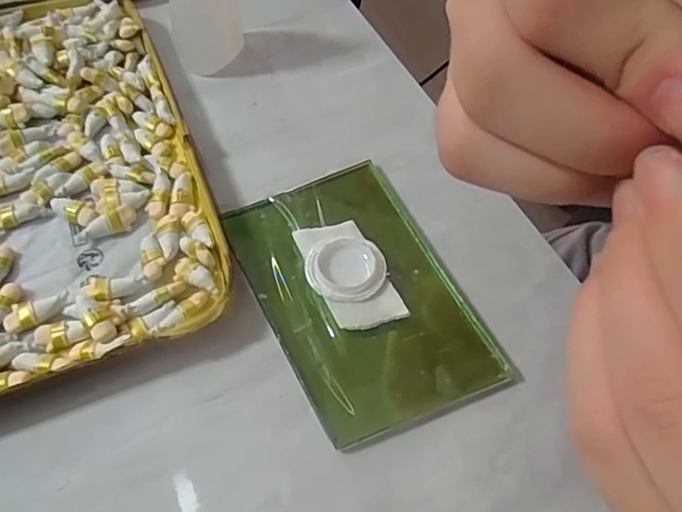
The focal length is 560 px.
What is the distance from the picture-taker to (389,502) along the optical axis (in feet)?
0.55

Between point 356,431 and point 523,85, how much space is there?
11.4 centimetres

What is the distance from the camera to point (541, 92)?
0.11 meters

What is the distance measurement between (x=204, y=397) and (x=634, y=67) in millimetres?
151

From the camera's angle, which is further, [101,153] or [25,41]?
[25,41]

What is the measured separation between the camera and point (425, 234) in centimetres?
22.4

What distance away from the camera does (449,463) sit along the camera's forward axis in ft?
0.57

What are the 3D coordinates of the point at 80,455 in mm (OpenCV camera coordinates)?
(-80, 61, 173)

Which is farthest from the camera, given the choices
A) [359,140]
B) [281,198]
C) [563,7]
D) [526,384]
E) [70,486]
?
[359,140]

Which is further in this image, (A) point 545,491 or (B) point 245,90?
(B) point 245,90

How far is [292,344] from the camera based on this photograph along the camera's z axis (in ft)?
0.62

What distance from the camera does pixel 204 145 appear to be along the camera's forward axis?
0.812ft

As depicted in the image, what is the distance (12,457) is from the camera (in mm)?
172

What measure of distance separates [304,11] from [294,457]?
0.24 meters

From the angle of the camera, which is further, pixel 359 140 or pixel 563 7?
pixel 359 140

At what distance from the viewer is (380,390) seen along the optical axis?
0.600 ft

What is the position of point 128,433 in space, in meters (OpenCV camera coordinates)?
(-0.067, 0.056, 0.177)

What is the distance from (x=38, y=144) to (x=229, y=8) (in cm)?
10.5

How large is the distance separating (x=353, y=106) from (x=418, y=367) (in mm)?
136

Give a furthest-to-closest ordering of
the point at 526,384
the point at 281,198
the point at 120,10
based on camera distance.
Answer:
1. the point at 120,10
2. the point at 281,198
3. the point at 526,384

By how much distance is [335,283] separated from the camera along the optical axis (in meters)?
0.20

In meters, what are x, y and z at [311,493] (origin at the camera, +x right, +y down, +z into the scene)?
(-0.009, 0.071, 0.168)

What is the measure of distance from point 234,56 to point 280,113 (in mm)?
42
